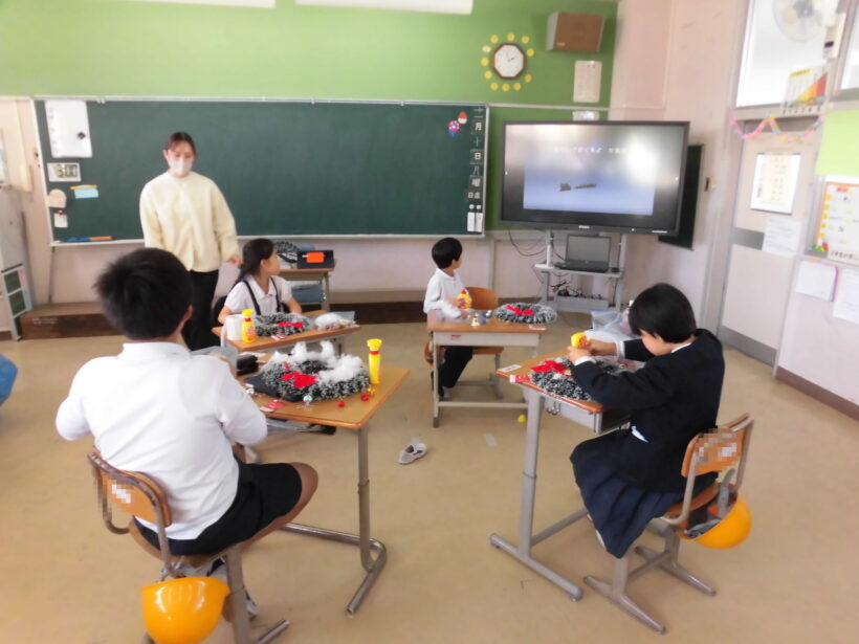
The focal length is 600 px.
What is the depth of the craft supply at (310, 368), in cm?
195.4
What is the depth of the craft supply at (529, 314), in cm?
338.8
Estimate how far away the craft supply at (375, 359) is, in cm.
204.9
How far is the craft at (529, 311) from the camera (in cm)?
338.8
